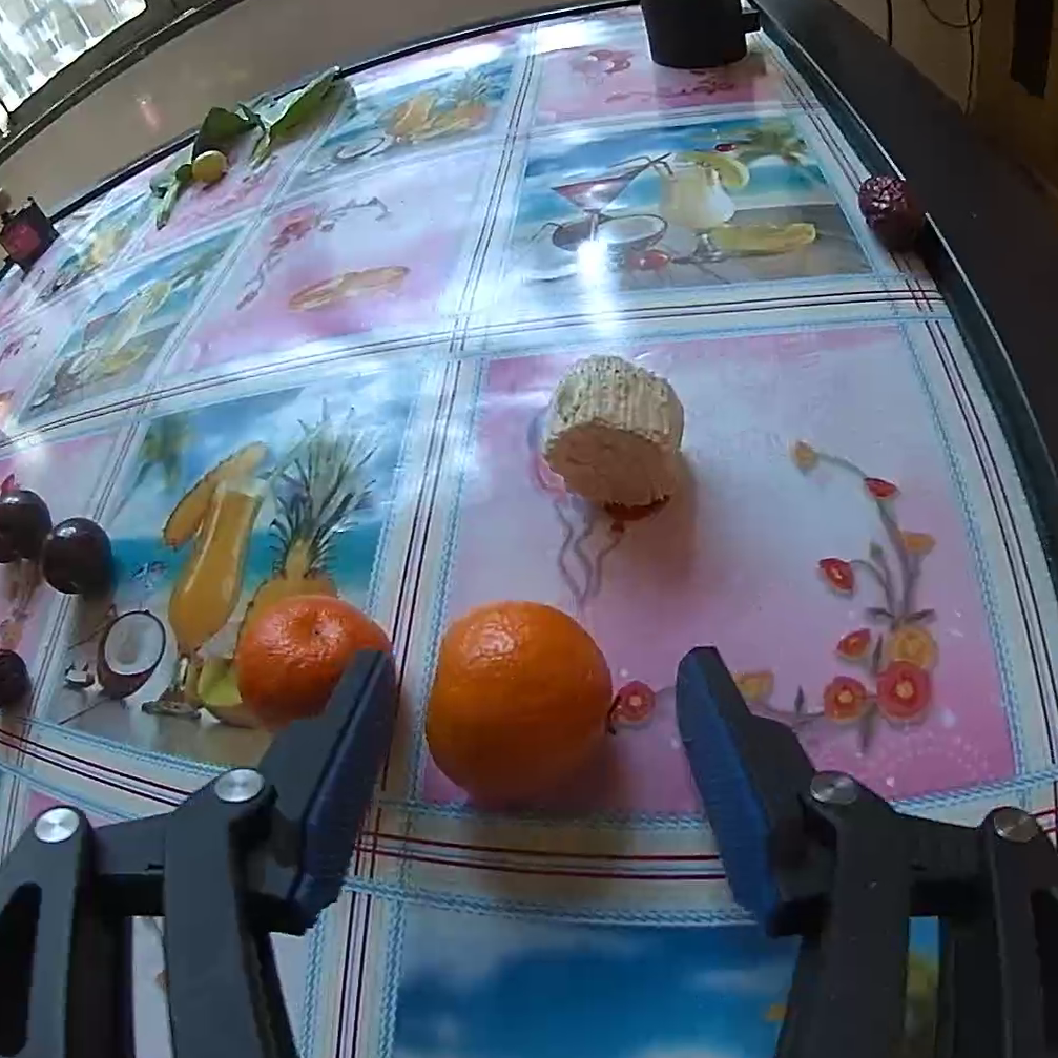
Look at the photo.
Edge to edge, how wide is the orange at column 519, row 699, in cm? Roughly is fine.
about 3 centimetres
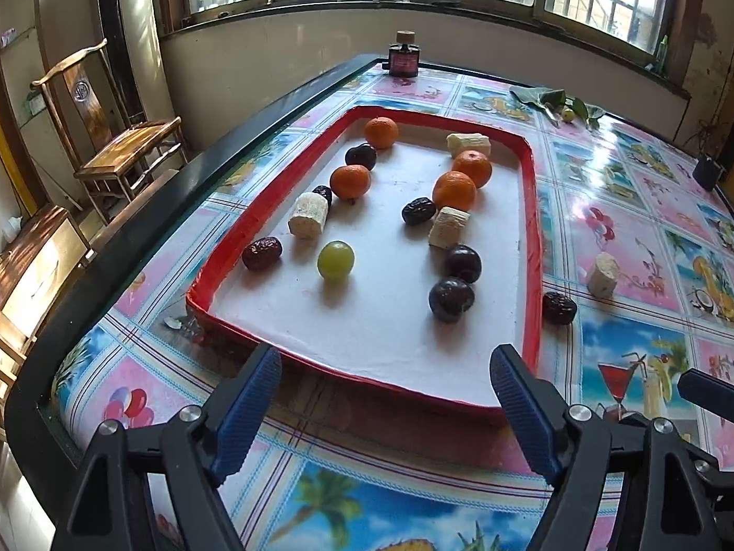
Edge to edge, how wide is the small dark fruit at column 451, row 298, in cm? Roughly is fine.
about 3 centimetres
